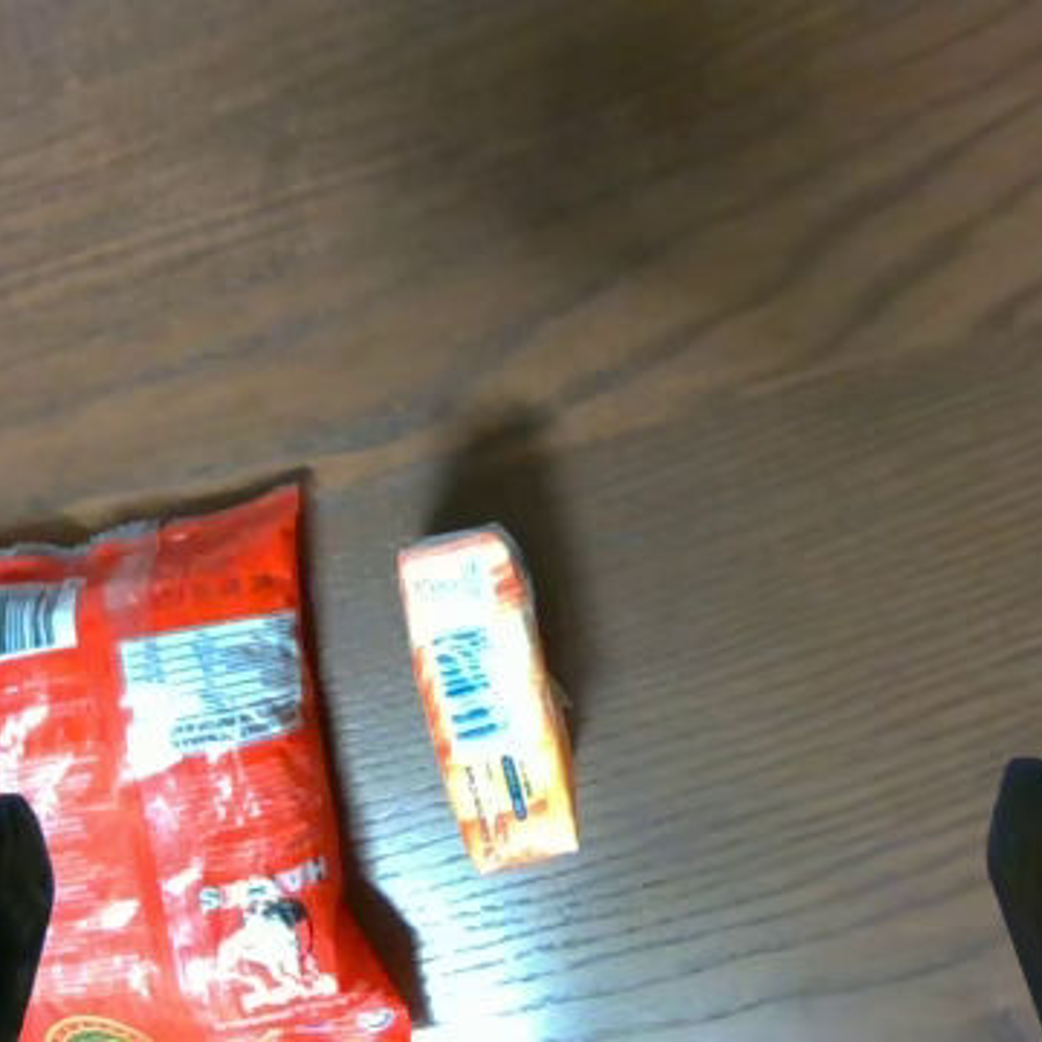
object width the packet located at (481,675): 2.8 cm.
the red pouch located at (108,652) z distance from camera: 23.2 cm.
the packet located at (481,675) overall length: 7.5 cm.
